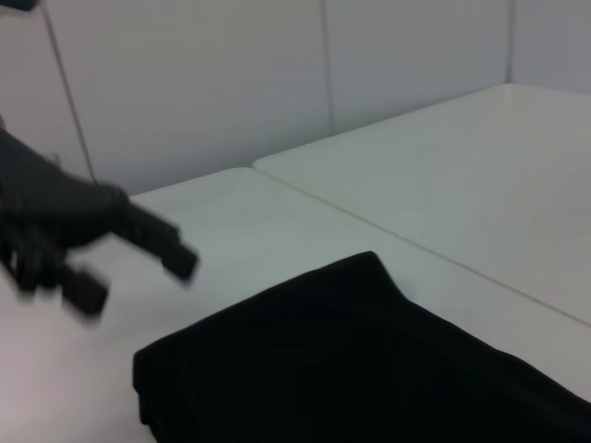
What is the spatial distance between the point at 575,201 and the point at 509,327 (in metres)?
0.251

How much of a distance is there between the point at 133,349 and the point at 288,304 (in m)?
0.129

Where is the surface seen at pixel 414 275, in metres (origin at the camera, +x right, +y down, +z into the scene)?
(0.101, 0.047, 0.499)

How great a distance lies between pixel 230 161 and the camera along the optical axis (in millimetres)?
869

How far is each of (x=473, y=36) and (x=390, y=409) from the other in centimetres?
83.7

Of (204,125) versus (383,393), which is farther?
(204,125)

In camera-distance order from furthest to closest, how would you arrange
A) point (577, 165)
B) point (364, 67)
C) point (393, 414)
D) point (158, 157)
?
point (364, 67)
point (158, 157)
point (577, 165)
point (393, 414)

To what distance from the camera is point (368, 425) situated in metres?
0.348

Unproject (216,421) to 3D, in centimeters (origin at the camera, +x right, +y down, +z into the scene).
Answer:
(-5.5, 12.8, 36.2)

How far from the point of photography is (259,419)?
36.0cm

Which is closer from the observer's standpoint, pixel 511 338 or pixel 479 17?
pixel 511 338

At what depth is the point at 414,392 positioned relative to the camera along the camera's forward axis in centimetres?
36.9

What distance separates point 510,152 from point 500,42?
38.6cm

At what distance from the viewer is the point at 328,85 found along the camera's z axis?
922 mm

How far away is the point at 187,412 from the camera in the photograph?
371 mm

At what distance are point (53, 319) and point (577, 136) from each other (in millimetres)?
704

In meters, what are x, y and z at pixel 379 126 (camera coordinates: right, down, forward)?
(0.130, -0.162, 0.936)

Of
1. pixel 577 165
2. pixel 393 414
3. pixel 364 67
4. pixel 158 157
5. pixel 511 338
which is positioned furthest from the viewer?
pixel 364 67

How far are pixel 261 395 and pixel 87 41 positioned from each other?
1.762ft

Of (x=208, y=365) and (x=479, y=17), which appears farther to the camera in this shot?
(x=479, y=17)

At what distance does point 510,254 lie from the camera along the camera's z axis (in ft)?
1.700

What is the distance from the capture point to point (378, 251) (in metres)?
0.547

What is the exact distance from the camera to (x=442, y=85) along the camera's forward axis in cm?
103.0
